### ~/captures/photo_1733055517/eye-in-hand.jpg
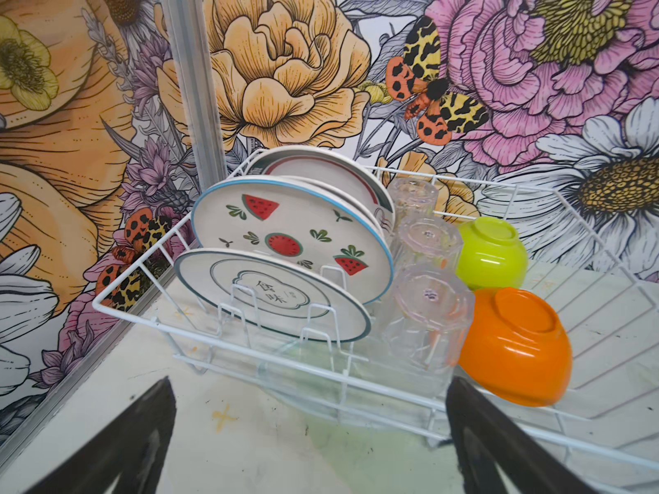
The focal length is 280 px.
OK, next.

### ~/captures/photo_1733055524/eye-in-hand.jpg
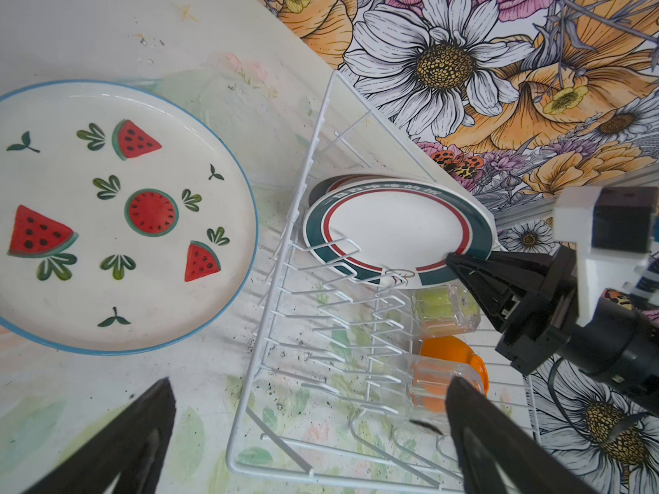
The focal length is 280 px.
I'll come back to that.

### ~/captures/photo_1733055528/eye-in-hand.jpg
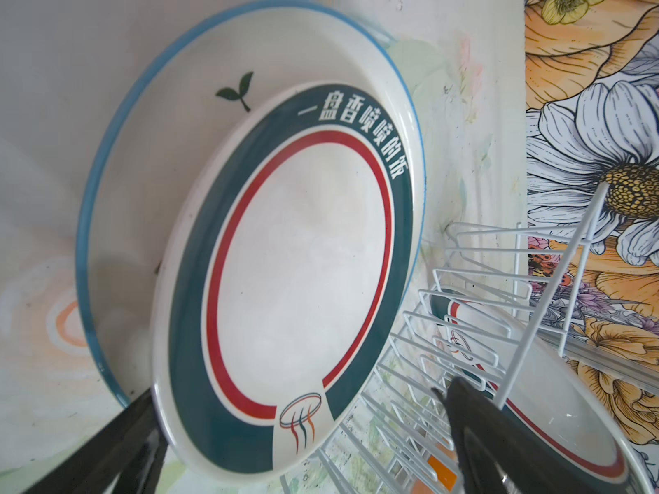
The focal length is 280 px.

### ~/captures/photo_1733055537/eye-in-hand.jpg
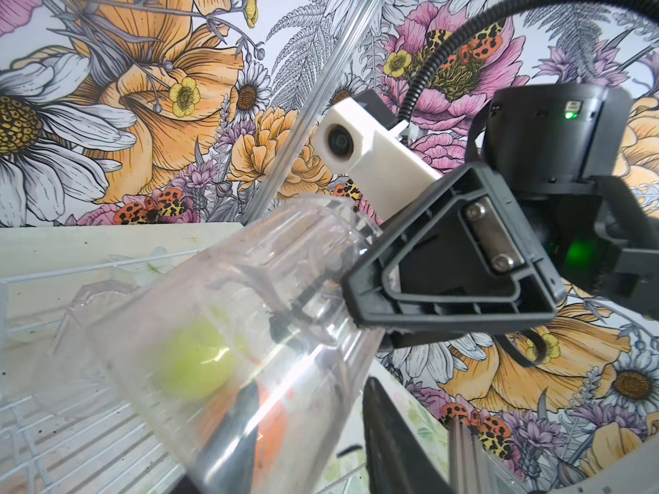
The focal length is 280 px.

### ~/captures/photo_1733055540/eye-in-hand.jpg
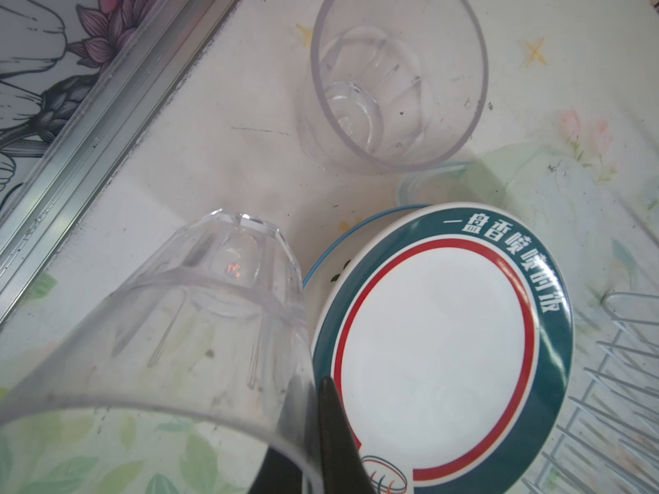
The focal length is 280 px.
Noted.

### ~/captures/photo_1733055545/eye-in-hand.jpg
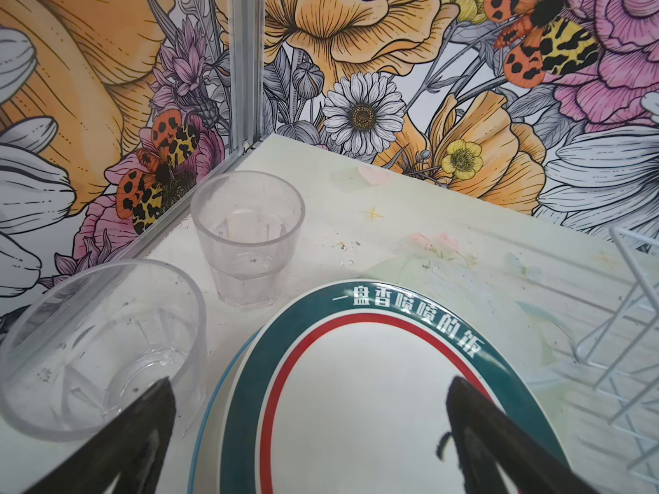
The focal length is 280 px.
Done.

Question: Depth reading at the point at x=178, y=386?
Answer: 4.9 in.

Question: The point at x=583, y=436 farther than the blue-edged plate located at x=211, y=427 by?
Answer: 3.3 in.

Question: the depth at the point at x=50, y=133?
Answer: 7.9 in.

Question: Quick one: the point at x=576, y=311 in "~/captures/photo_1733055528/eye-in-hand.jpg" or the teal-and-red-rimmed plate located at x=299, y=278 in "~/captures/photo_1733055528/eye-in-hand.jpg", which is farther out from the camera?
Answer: The point at x=576, y=311 in "~/captures/photo_1733055528/eye-in-hand.jpg".

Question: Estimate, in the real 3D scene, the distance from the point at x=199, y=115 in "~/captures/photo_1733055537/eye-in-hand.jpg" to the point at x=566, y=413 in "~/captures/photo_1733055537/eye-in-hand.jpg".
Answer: 36.7 in.

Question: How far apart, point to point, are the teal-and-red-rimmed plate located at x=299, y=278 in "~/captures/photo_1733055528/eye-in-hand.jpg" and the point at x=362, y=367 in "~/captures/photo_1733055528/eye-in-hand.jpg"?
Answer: 3.4 in.

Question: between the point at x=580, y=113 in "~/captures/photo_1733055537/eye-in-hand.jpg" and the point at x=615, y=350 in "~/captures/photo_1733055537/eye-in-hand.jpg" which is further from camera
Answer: The point at x=615, y=350 in "~/captures/photo_1733055537/eye-in-hand.jpg".

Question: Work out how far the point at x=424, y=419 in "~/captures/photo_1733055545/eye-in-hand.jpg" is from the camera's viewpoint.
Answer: 7.8 in.

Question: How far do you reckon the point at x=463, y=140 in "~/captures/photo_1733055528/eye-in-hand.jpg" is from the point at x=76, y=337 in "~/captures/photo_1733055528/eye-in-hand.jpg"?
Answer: 13.6 in.

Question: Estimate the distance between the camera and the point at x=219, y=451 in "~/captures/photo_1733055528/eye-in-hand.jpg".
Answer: 4.2 in.

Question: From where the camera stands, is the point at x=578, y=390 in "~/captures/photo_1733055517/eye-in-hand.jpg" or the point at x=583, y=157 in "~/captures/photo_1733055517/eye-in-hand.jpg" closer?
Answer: The point at x=578, y=390 in "~/captures/photo_1733055517/eye-in-hand.jpg".

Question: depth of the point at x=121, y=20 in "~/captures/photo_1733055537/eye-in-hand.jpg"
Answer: 13.3 in.

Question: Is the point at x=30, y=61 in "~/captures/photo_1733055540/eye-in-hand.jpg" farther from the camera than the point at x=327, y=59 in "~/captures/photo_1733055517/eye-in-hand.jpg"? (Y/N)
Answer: N.

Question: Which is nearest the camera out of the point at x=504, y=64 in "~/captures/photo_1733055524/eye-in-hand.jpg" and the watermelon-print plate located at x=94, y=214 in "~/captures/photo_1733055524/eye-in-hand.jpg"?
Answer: The watermelon-print plate located at x=94, y=214 in "~/captures/photo_1733055524/eye-in-hand.jpg".

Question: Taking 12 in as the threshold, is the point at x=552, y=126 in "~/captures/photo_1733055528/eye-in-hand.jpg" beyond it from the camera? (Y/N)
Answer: Y.

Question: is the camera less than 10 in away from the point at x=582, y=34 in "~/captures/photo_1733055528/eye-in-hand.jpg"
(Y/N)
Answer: N.

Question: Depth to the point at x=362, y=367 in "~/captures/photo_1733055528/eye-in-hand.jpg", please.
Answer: 7.7 in.

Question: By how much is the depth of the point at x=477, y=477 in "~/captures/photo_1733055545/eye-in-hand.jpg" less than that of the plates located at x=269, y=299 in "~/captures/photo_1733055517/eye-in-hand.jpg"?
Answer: 7.5 in.

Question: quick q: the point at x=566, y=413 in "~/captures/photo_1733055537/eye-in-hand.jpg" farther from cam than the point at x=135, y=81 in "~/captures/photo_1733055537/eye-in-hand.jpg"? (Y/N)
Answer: Y.

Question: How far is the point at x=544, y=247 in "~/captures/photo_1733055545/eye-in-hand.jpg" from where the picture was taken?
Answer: 15.8 in.

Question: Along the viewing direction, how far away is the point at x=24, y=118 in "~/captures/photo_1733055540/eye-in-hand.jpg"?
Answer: 6.4 in.

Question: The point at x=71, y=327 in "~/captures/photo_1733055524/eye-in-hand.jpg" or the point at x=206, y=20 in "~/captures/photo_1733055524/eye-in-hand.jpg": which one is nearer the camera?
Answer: The point at x=71, y=327 in "~/captures/photo_1733055524/eye-in-hand.jpg".

